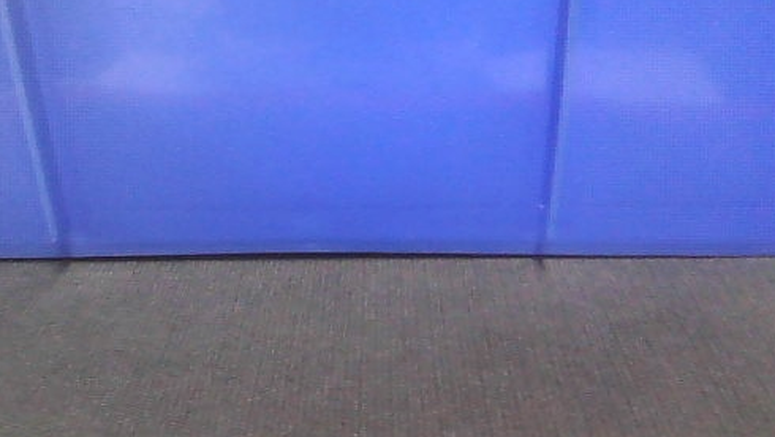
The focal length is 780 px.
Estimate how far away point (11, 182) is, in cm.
30.6
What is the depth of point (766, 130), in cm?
29.0
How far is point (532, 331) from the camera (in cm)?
27.8
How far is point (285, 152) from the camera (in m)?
0.29
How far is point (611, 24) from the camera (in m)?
0.28
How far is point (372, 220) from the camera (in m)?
0.31
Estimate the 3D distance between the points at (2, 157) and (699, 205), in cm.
27.2
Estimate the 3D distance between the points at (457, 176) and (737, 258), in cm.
11.9
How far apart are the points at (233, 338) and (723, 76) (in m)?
0.20
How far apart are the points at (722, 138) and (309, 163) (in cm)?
15.5
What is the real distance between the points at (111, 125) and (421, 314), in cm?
13.5
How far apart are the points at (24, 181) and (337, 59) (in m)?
0.14
